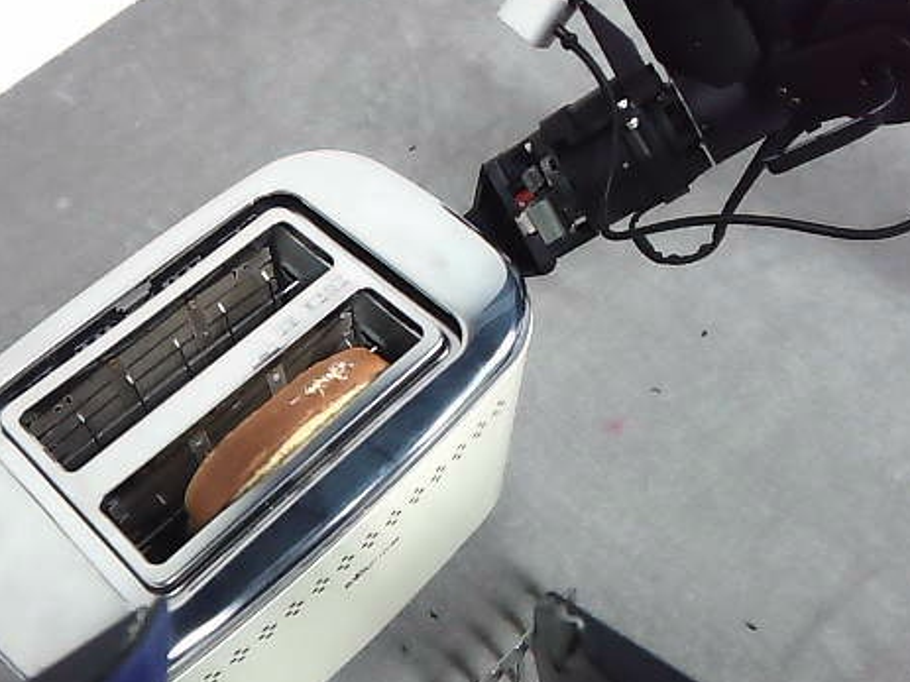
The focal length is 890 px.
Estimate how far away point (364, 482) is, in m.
0.33
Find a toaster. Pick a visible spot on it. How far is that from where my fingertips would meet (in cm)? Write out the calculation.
Where the fingertips would meet: pixel (354, 625), depth ≈ 13.3 cm
Toaster: pixel (46, 478), depth ≈ 34.0 cm
Ahead = object depth − fingertip depth = 34.0 − 13.3 = 20.7 cm
Right of the fingertips ≈ -11.7 cm
Down from the fingertips ≈ -1.4 cm
Total distance = √(ahead² + right² + down²) = √(20.7² + (-11.7)² + (-1.4)²) = 23.8 cm
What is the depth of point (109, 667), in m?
0.10
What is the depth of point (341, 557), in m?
0.34
